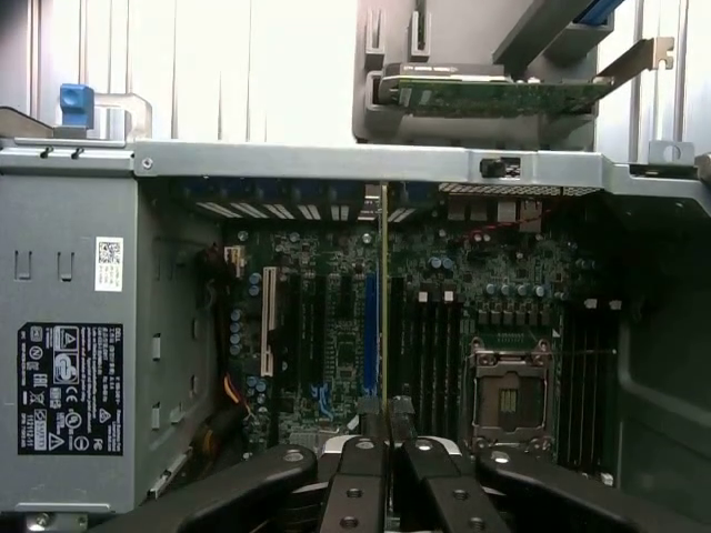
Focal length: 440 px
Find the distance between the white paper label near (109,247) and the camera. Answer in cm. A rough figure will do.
21 cm
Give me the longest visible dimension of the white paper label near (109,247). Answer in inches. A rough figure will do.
1 in
